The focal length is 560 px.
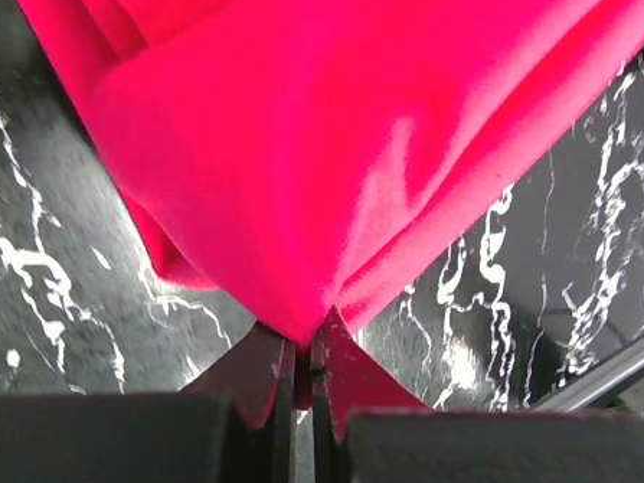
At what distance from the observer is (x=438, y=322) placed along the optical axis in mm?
401

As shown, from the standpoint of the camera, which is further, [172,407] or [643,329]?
[643,329]

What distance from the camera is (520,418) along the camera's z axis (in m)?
0.033

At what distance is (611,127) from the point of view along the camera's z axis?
16.34 inches

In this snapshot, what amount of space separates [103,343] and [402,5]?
20.5 centimetres

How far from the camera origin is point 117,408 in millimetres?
33

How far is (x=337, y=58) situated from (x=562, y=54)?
0.080 meters

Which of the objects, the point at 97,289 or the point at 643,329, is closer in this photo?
the point at 97,289

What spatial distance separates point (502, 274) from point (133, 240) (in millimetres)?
273

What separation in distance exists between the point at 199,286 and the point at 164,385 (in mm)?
63

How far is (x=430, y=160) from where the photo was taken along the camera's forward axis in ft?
0.544

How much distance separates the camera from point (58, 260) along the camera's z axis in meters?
0.244

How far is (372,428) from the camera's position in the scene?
3.6 cm

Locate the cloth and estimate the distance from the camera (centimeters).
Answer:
(370,92), 16.7 centimeters

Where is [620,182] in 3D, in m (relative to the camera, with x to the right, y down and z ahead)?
(0.240, -0.048, 0.451)

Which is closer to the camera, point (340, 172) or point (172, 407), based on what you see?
point (172, 407)

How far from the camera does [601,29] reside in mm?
191

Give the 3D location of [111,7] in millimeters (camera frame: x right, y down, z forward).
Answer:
(-77, -85, 200)
